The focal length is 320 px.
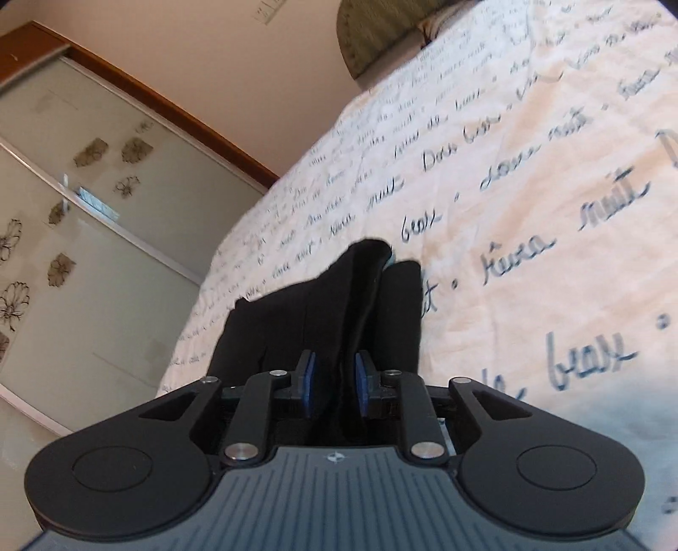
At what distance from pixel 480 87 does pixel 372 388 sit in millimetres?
289

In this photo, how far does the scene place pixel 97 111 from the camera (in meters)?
1.122

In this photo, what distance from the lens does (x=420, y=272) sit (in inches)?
7.30

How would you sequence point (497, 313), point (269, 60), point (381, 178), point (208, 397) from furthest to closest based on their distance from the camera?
point (269, 60)
point (381, 178)
point (497, 313)
point (208, 397)

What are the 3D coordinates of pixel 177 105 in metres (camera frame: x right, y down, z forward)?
(-0.897, -1.014, 1.424)

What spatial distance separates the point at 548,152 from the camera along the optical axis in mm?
143

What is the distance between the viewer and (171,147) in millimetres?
1396

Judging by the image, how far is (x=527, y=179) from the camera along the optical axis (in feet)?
0.489

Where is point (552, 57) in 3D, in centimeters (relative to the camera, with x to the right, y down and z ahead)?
(18.1, -19.1, 16.6)

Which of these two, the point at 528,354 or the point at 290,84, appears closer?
the point at 528,354

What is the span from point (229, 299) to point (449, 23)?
938mm

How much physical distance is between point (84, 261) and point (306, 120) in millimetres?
1208

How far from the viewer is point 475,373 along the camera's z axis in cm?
12.6

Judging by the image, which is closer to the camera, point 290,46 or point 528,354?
point 528,354

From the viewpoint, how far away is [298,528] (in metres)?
0.039

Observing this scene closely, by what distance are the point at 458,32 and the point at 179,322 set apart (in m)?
1.236

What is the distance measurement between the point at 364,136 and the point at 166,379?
656mm

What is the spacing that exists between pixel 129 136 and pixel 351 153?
144.7 cm

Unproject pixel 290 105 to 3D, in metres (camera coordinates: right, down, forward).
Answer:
(-0.227, -0.886, 1.386)

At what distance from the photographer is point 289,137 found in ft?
5.051

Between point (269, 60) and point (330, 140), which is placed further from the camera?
point (269, 60)

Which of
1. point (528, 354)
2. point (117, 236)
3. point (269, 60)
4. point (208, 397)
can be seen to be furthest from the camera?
point (269, 60)

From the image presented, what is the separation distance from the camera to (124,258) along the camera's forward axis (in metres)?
1.034
